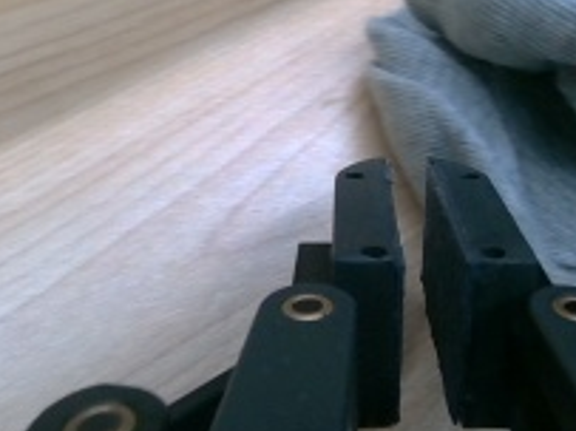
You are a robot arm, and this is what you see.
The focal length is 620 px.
**Question:** What's the z-distance of the point at (112,296) from the camera?
**Answer:** It's roughly 0.109 m from the lens.

**Question:** Work out how far the point at (228,140) is from the point at (336,117).
**Answer:** Around 0.023 m, point to point.

**Question:** Determine whether the point at (43,21) is positioned at a distance of less than 0.055 m from the camera.
**Answer:** no

**Question:** Given the point at (270,52) and the point at (24,395), return the one closer to the camera.
**Answer:** That would be the point at (24,395).

**Question:** The point at (200,21) closer than 0.066 m to the lens?
**Answer:** no

**Question:** Compute the depth of the point at (228,140) in camera coordinates.
**Answer:** The point at (228,140) sits about 0.125 m away.

**Question:** Give me the direct distance from the point at (270,52) to the point at (24,395).
**Answer:** Estimated: 0.082 m.

